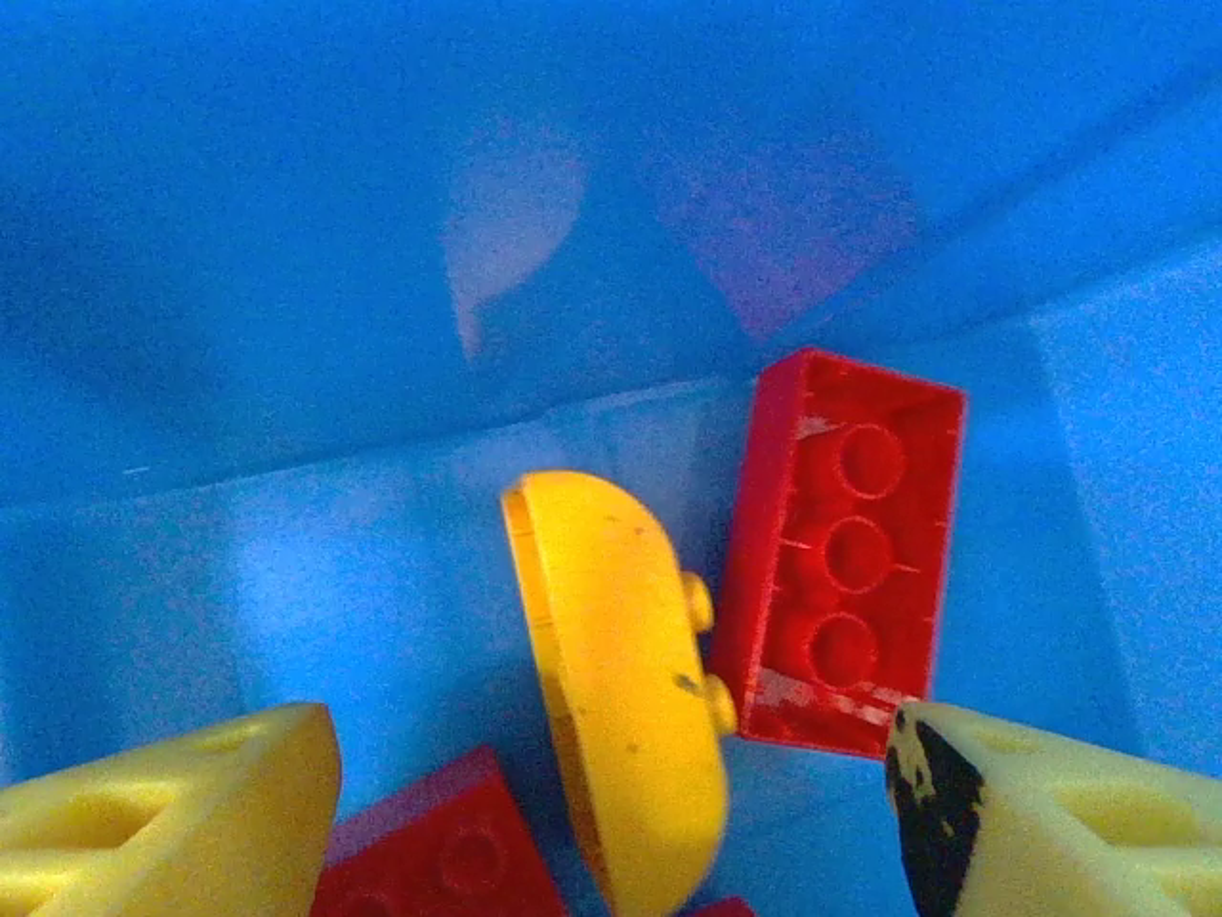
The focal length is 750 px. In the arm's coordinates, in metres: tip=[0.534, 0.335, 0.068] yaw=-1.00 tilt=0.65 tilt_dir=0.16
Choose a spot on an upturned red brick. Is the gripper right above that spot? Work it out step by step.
Upturned red brick: at (850, 553)
Going straight down, the gripper lands at: (594, 728)
Error right in the image ~ 0.046 m
Error up in the image ~ 0.024 m
Image right, in the arm's axes = (cos(yaw), sin(yaw)) = (cos(-1.00), sin(-1.00)) = (0.540, -0.841)
Image up, in the arm's axes = (-sin(yaw), cos(yaw)) = (0.841, 0.540)
Move = error right * image right + error up * image up = 0.046 * (0.540, -0.841) + 0.024 * (0.841, 0.540) = (0.045, -0.026) m
New position = tip + move = (0.534, 0.335) + (0.045, -0.026) = (0.579, 0.309) m
Length of the move = sqrt(0.045**2 + (-0.026)**2) = 0.052 m
Lined up (within 0.02 m)? 0.052 >= 0.02, so no
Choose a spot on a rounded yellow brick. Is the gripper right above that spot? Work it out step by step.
Rounded yellow brick: at (611, 669)
Going straight down, the gripper lands at: (594, 728)
Error right in the image ~ 0.003 m
Error up in the image ~ 0.008 m
Image right, in the arm's axes = (cos(yaw), sin(yaw)) = (cos(-1.00), sin(-1.00)) = (0.540, -0.841)
Image up, in the arm's axes = (-sin(yaw), cos(yaw)) = (0.841, 0.540)
Move = error right * image right + error up * image up = 0.003 * (0.540, -0.841) + 0.008 * (0.841, 0.540) = (0.008, 0.002) m
New position = tip + move = (0.534, 0.335) + (0.008, 0.002) = (0.542, 0.337) m
Length of the move = sqrt(0.008**2 + 0.002**2) = 0.008 m
Lined up (within 0.02 m)? 0.008 < 0.02, so yes
